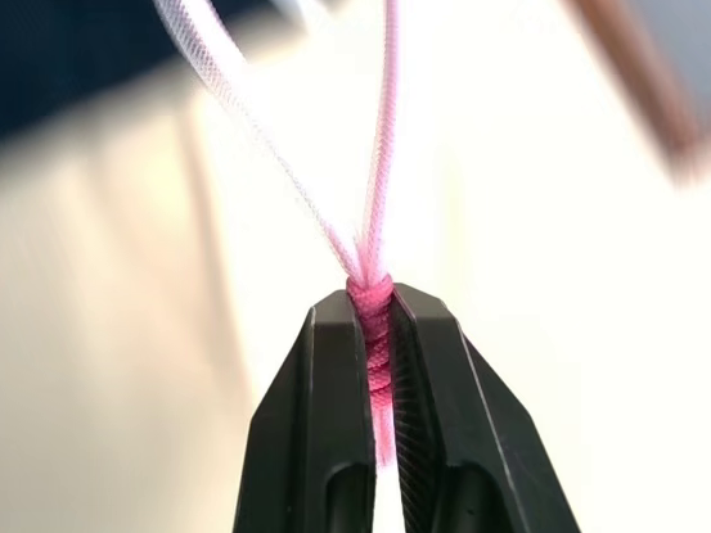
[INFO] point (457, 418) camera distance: 6.4 centimeters
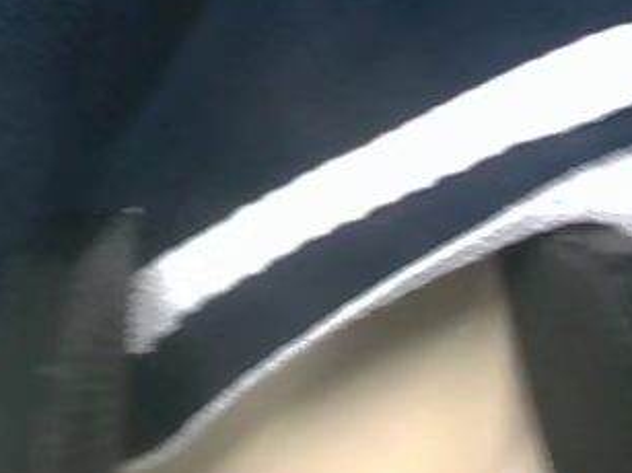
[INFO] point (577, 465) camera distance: 9.0 centimeters
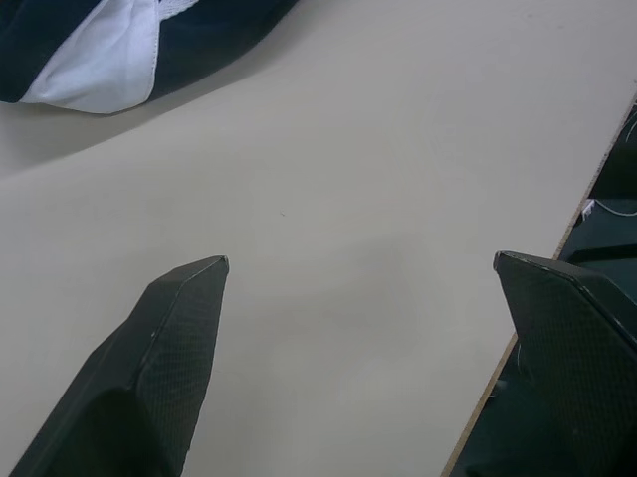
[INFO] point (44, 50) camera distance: 15.9 centimeters
